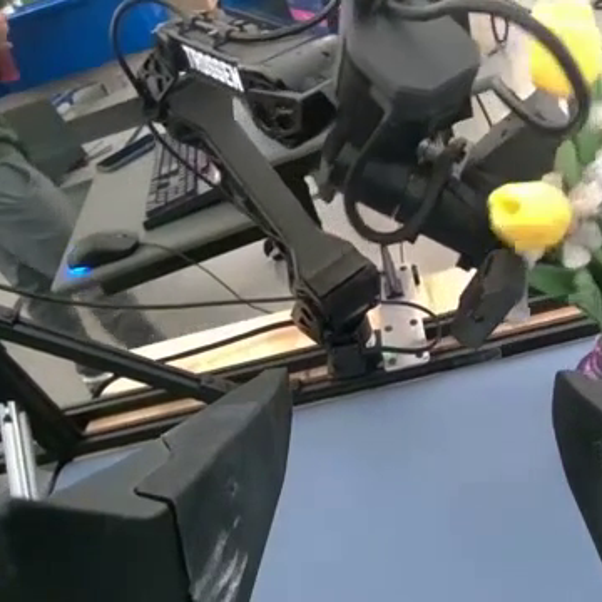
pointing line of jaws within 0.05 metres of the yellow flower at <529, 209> no
